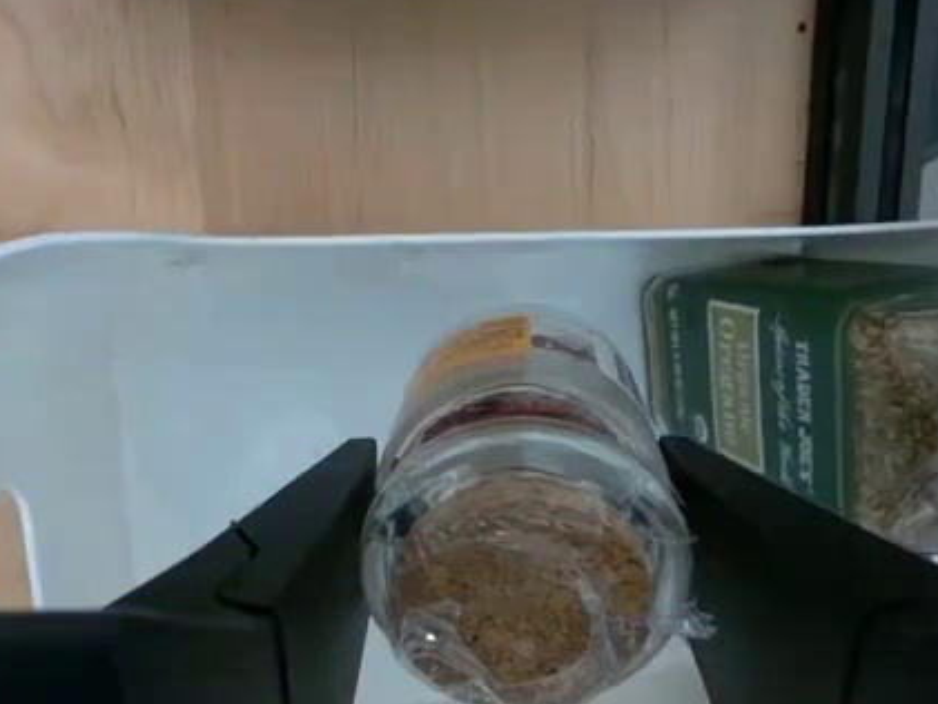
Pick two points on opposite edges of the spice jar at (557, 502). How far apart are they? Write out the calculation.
Physical span ≈ 3.7 cm
Edges: (363, 571), (662, 466)
Span in pixels = √((662 − 363)² + (571 − 466)²) = 317 px
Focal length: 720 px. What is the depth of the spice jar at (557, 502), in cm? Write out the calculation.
Distance = focal length × physical span ÷ span in pixels = 720 × 3.7 ÷ 317 = 8.4 cm
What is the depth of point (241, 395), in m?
0.177
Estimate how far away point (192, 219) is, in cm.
17.1
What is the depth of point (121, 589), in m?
0.174
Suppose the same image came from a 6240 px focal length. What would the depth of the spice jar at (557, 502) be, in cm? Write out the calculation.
Distance = focal length × physical span ÷ span in pixels = 6240 × 3.7 ÷ 317 = 72.8 cm
